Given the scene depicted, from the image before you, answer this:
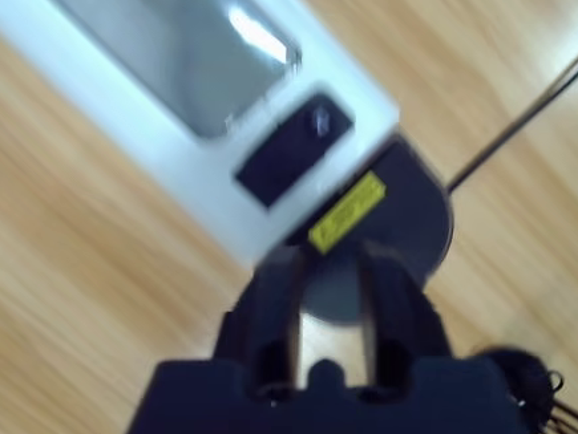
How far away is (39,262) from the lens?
357mm

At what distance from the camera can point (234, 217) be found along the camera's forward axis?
15.7 centimetres

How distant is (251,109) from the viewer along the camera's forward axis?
0.499 feet

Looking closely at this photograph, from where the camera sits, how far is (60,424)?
0.353 metres

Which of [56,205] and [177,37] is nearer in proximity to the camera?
[177,37]

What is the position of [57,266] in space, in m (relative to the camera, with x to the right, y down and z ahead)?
(-0.200, 0.044, 0.358)

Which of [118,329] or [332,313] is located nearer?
[332,313]

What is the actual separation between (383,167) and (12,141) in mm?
322

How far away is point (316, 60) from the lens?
0.155 m

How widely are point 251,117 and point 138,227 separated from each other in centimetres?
24.6

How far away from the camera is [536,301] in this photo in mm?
376

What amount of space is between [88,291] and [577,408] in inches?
19.87

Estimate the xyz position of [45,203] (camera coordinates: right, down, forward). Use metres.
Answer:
(-0.206, -0.010, 0.359)

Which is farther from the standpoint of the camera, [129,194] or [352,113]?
[129,194]

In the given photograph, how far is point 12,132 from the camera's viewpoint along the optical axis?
1.180ft

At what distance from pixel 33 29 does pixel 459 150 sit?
333 mm

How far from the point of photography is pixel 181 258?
36.3 cm

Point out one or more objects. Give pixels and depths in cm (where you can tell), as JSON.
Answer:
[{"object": "boxy white coffee machine", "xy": [141, 77], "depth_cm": 15.4}, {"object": "thin dark cable", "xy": [521, 120]}]
